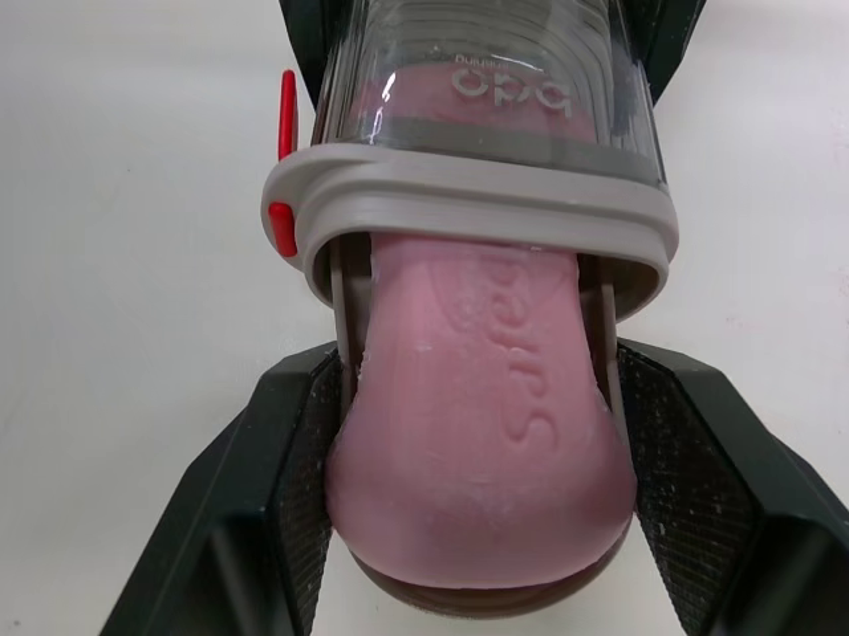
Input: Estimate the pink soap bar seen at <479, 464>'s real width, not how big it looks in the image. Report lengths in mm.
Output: 39 millimetres.
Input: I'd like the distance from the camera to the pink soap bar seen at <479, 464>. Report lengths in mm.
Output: 70 millimetres.
